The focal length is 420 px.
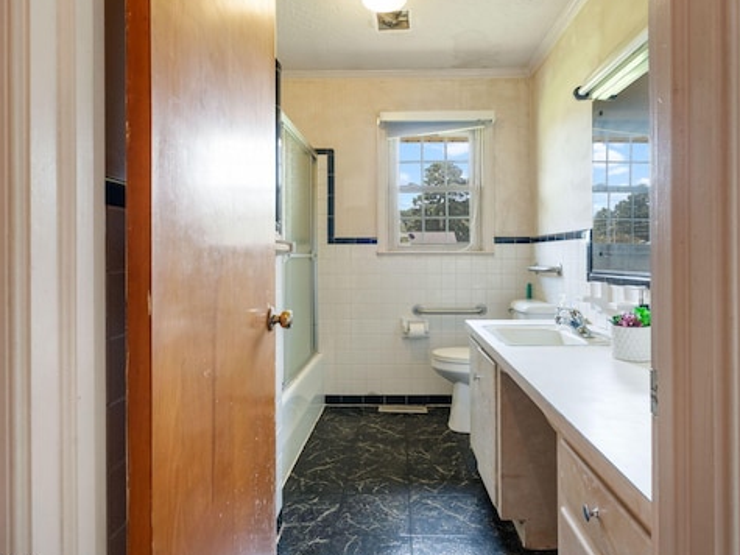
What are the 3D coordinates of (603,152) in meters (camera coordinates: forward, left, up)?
(1.82, -1.06, 0.57)

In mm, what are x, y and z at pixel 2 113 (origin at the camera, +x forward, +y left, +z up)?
(463, 390, 176)

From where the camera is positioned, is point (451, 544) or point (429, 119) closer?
point (451, 544)

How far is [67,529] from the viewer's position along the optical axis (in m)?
0.54

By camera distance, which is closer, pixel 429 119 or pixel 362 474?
pixel 362 474

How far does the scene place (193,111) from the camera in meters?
0.76

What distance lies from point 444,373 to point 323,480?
905mm

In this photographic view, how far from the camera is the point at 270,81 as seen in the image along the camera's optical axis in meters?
1.17

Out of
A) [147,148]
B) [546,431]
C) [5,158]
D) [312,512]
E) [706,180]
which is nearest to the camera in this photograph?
[706,180]

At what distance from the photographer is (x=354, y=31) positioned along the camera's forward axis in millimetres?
2503

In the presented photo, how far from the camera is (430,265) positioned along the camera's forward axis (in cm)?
305

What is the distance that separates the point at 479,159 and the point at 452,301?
3.50 ft

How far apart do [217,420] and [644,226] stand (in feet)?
5.13

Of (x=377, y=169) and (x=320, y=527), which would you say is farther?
(x=377, y=169)

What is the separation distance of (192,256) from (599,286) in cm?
179

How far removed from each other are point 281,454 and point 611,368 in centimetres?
137

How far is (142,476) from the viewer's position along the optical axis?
2.13 feet

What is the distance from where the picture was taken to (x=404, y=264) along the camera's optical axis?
3074 mm

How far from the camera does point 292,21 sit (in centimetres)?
241

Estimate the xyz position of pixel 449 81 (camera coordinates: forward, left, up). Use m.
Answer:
(2.96, -0.58, 1.42)

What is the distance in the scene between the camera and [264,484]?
1147 millimetres

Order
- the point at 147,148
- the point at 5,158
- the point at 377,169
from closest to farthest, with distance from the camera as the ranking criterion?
the point at 5,158, the point at 147,148, the point at 377,169

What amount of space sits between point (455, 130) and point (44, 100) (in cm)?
280
